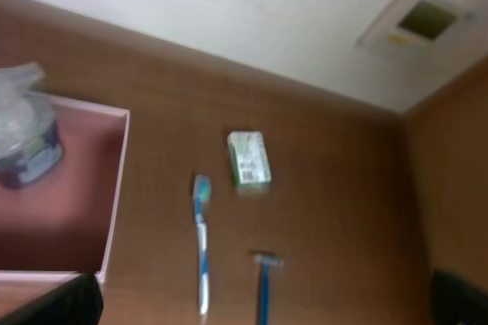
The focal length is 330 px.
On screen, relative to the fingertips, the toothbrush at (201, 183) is higher.
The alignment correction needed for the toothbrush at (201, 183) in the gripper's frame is 3.3 in left and 5.6 in down.
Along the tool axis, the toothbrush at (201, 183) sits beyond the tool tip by 13.9 in.
